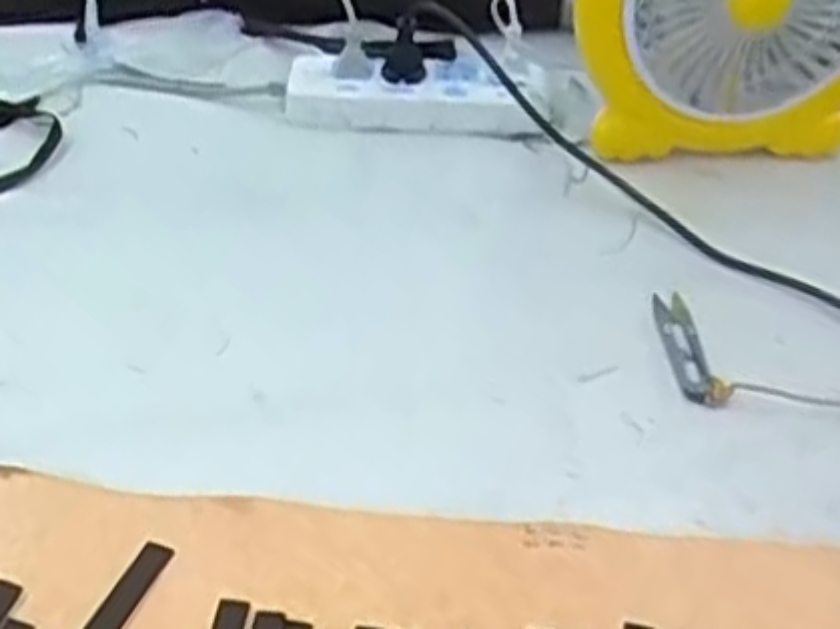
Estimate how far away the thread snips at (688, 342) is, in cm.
73.3
